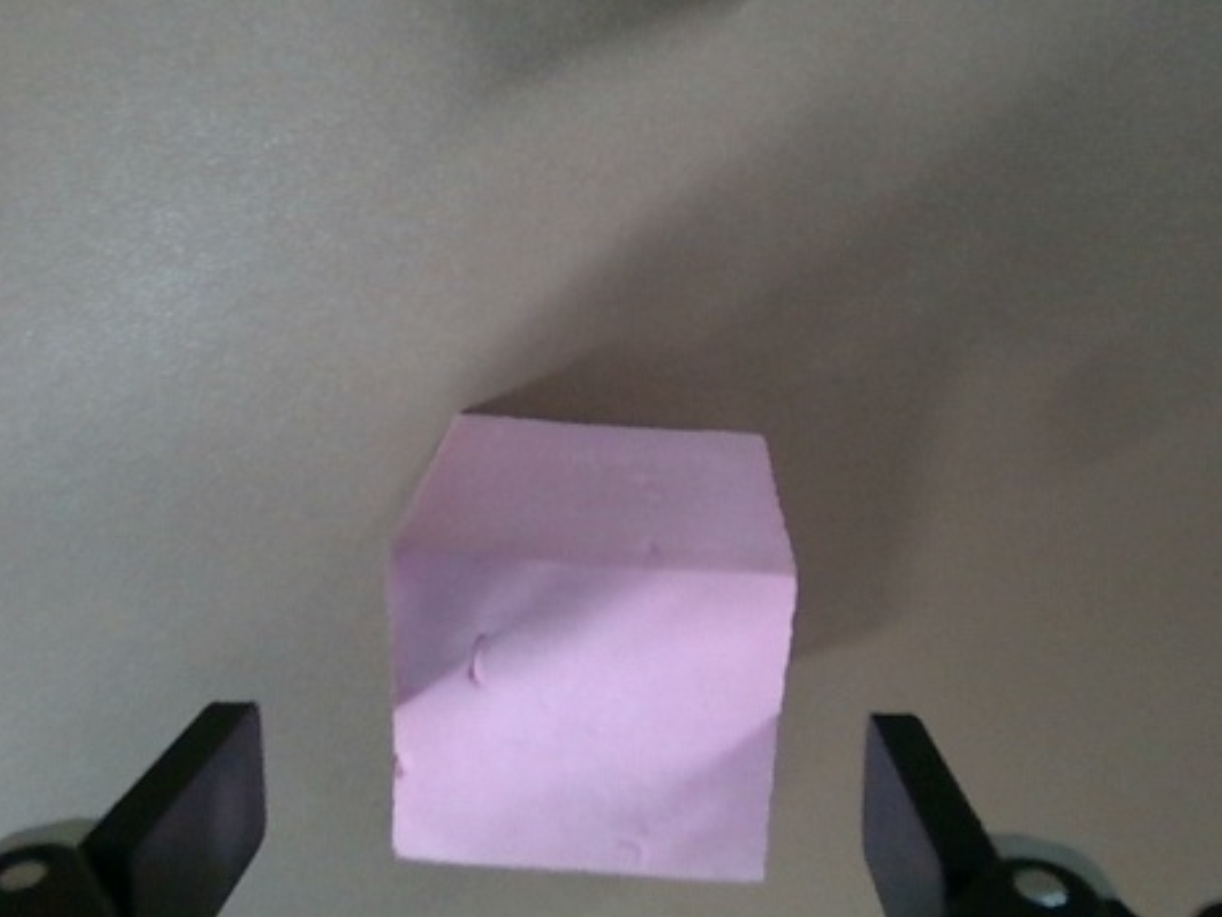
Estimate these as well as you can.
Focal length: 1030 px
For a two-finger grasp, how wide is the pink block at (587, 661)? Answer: 6.1 centimeters
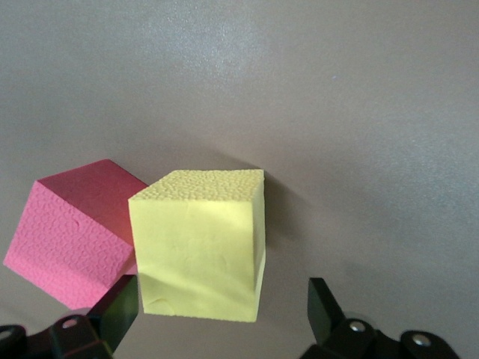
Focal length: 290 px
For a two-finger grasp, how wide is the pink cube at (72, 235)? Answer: 6.0 centimeters
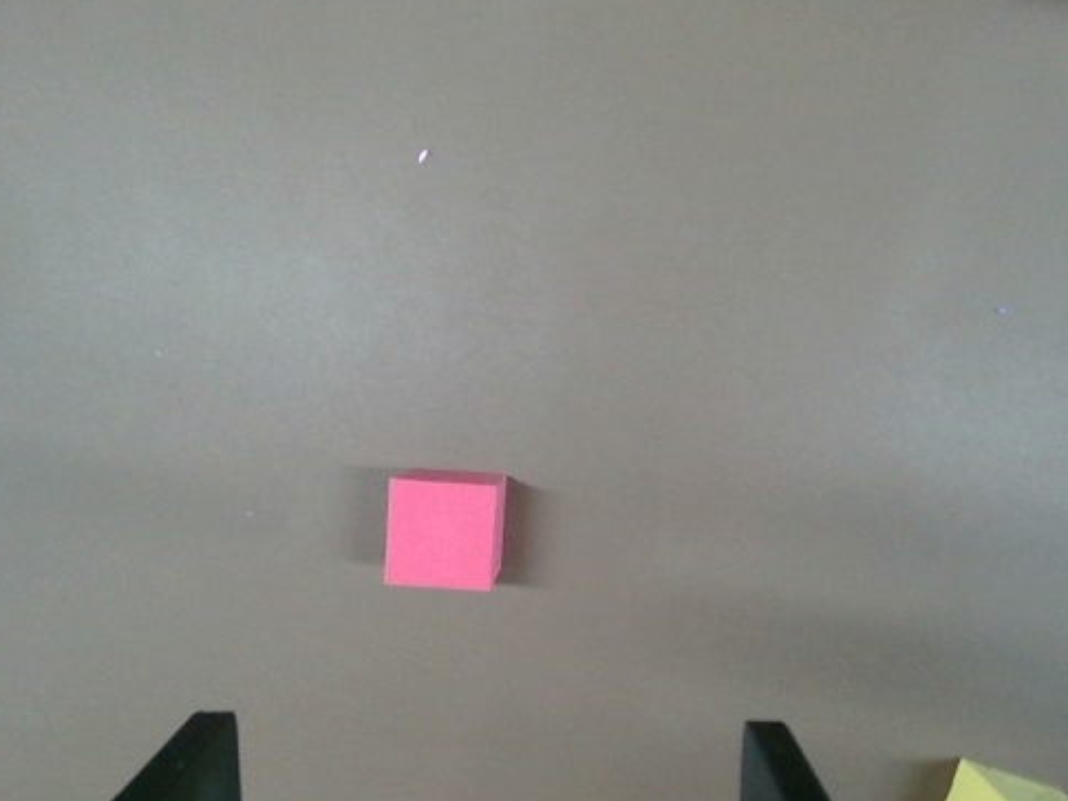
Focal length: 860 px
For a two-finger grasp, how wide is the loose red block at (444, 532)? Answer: 6.5 centimeters
